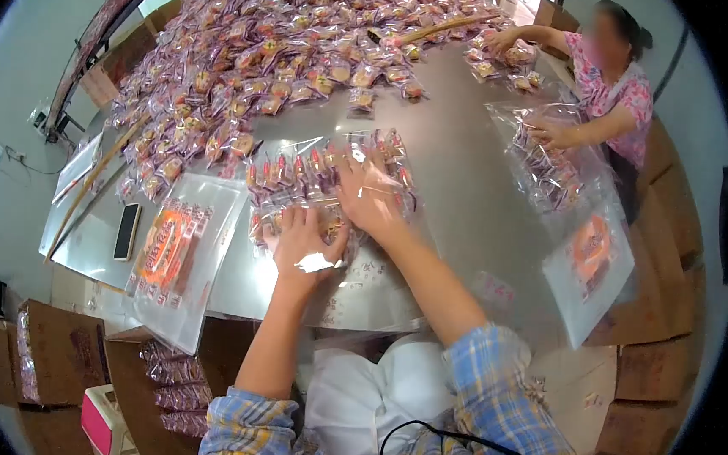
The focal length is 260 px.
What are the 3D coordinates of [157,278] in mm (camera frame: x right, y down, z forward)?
(-472, 120, 453)

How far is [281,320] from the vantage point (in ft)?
1.041

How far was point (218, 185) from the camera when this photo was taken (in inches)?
21.70

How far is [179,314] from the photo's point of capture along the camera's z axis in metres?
0.428

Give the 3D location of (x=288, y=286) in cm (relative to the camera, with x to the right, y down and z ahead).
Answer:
(-10.7, 8.3, 35.2)

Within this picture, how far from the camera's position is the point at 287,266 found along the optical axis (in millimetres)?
367

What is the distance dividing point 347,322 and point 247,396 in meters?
0.223

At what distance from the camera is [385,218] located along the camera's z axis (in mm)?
387

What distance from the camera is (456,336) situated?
1.015 feet

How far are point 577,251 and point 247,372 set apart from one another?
71.9 centimetres

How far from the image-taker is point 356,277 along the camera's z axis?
477mm

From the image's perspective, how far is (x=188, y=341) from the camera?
40.4cm

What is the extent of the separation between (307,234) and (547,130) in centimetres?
66.5

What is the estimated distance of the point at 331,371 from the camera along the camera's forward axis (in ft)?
1.527

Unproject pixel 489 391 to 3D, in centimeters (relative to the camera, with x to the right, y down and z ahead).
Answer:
(13.8, 17.3, 21.3)

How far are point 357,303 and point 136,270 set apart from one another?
54.8cm

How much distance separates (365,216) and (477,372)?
273 mm

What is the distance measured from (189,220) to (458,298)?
1.896ft
